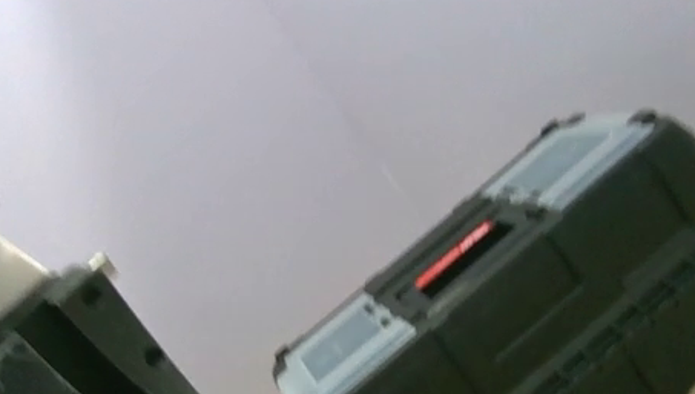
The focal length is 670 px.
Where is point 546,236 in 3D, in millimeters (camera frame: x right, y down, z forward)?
(154, 32, 540)

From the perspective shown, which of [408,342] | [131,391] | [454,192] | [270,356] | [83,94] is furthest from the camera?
[454,192]

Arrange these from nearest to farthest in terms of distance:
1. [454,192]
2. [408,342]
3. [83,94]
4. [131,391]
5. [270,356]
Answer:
1. [131,391]
2. [408,342]
3. [83,94]
4. [270,356]
5. [454,192]

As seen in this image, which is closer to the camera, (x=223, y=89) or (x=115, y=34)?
(x=115, y=34)

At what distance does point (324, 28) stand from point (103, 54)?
0.312 meters

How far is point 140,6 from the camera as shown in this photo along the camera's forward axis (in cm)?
91.2

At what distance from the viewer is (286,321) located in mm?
950

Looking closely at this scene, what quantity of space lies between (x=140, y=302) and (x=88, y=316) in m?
0.641

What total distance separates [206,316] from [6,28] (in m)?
0.449

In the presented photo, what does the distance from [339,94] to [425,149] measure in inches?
6.25

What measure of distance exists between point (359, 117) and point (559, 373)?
1.981ft

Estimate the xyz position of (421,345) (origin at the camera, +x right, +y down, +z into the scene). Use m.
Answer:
(0.056, 0.116, 0.519)

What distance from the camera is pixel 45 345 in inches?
8.67

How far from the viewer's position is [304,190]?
3.306ft

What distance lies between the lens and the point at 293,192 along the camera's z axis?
99.6 centimetres

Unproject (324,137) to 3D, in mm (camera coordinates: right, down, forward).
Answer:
(-39, -91, 1045)

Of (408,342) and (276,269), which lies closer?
(408,342)

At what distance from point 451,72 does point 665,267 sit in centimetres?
41.6

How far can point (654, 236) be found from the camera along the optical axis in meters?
0.560

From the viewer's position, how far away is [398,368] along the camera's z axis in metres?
0.515

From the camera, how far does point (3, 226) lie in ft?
2.496

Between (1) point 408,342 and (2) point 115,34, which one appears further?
(2) point 115,34

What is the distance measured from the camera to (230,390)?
883 millimetres
